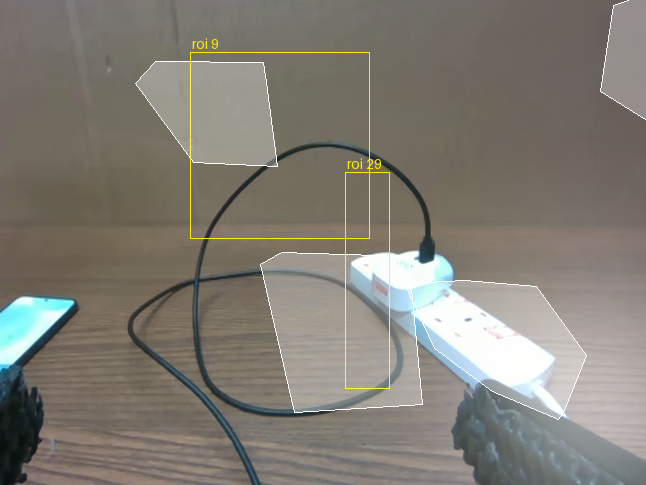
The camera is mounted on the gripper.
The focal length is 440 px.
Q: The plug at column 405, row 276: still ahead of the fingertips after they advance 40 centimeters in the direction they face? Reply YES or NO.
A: NO
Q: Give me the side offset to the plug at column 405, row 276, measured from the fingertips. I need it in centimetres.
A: right 12.5 centimeters
